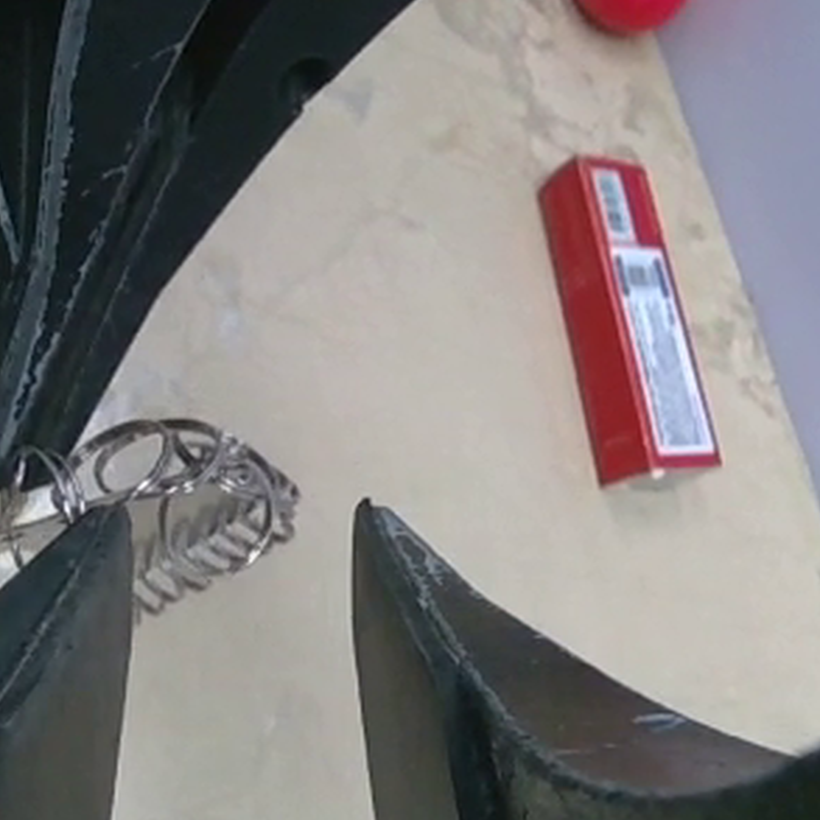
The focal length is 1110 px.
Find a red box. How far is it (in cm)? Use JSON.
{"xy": [647, 407], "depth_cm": 58.1}
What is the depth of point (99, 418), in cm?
51.7
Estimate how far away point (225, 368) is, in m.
0.548
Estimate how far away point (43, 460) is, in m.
0.176
